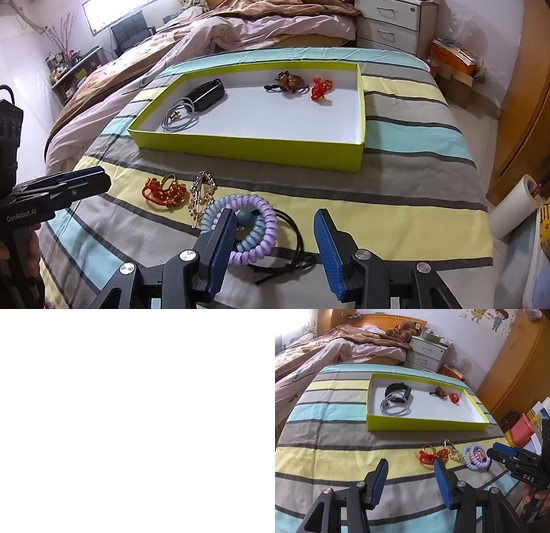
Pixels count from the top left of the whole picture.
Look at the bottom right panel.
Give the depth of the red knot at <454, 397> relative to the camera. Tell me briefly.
Maybe 12.7in.
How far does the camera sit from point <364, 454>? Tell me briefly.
5.9in from the camera.
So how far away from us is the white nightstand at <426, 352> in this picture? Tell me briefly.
I'd estimate 42.7in.
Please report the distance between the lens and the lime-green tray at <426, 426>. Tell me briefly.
Close to 7.9in.
